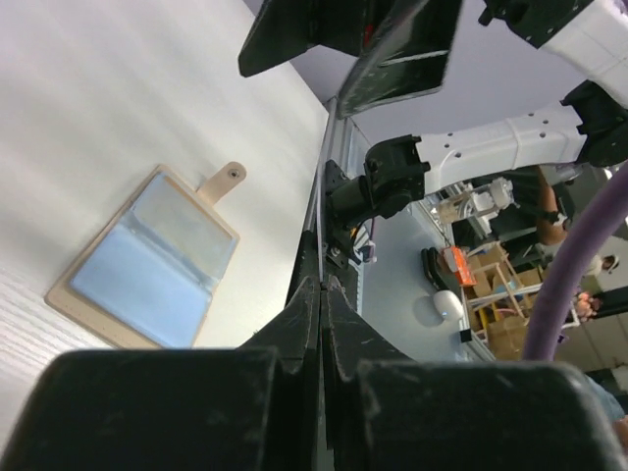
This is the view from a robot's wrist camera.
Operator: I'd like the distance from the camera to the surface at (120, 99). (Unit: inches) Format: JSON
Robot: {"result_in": 13.3}
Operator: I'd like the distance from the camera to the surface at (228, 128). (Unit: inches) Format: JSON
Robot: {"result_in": 17.8}
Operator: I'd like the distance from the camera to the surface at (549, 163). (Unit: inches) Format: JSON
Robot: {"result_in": 19.1}
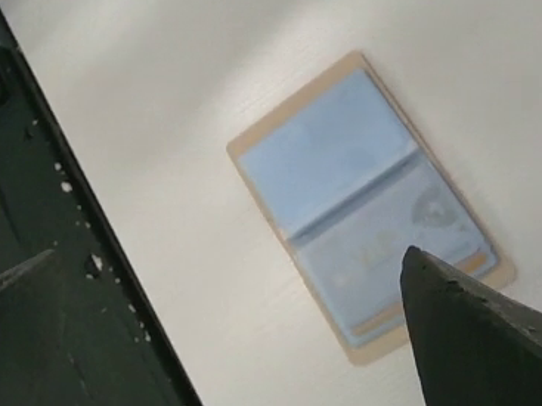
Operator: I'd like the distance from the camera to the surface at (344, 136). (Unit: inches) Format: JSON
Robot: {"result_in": 13.7}
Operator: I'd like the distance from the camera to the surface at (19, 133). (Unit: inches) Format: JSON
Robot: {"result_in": 17.7}
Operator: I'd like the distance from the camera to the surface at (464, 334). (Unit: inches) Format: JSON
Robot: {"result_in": 4.4}
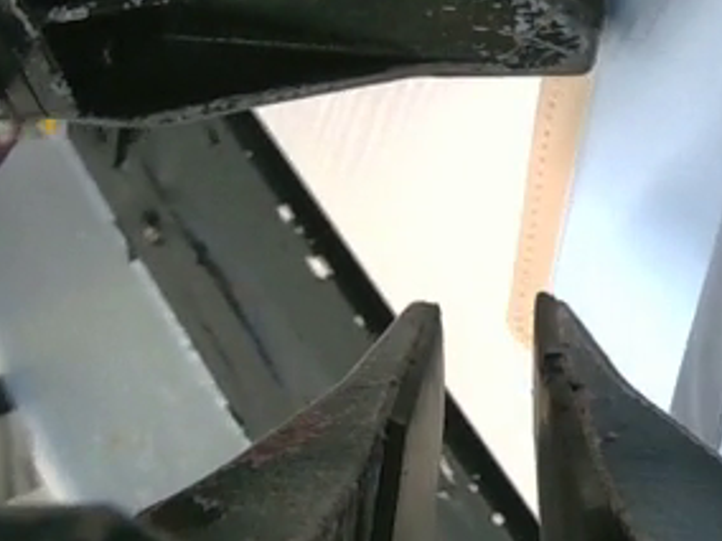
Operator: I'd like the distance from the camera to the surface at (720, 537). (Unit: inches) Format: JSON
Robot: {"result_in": 2.6}
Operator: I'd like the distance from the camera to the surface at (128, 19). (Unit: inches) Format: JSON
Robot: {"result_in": 6.0}
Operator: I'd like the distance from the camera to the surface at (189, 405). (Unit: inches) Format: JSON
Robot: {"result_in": 16.8}
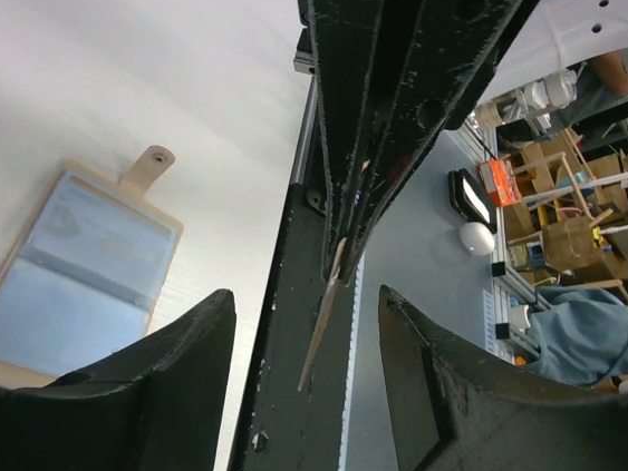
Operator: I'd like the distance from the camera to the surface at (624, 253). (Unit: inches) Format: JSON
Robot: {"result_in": 137.1}
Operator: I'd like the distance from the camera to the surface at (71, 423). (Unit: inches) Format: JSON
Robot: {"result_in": 1.9}
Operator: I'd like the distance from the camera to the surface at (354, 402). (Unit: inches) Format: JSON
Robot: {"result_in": 18.6}
